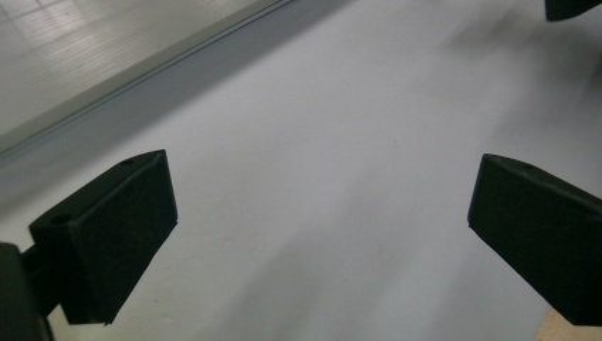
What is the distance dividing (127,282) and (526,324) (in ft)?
0.54

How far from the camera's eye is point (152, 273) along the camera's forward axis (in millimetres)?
147

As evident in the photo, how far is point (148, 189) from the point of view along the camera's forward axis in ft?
0.26

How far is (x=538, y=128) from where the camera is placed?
205 millimetres

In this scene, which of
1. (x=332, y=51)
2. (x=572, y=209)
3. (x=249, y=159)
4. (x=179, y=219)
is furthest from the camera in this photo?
(x=332, y=51)

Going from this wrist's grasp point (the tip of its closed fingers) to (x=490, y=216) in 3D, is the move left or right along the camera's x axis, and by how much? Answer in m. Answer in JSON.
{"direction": "right", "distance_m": 0.043}

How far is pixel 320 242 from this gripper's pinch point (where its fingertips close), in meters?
0.06

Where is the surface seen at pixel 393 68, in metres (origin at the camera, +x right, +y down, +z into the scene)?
(0.071, -0.078, 0.234)

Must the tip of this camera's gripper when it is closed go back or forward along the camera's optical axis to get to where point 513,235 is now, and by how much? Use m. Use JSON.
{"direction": "back", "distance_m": 0.033}

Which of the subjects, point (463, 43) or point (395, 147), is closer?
point (395, 147)

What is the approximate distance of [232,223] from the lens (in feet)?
0.53

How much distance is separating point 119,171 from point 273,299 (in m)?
0.09

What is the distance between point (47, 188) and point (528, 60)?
0.35 m

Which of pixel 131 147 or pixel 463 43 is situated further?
pixel 463 43

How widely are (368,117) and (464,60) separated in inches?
4.12

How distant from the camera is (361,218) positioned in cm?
16.6

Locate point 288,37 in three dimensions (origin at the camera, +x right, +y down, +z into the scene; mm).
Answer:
(-10, -110, 253)

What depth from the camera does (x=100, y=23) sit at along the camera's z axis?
0.24 meters

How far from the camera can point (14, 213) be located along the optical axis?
0.16 meters

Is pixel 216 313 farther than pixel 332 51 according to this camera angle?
No

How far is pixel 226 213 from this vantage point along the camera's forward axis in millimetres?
165

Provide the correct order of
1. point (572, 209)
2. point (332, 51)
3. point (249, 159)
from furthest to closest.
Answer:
point (332, 51) > point (249, 159) > point (572, 209)

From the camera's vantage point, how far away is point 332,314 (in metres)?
0.14

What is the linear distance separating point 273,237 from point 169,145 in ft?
0.29

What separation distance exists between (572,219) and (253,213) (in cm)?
13.2

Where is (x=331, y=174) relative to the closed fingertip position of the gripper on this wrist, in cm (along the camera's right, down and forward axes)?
(0.8, 0.0, 6.9)

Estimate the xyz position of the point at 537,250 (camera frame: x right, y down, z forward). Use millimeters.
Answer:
(56, 19, 72)
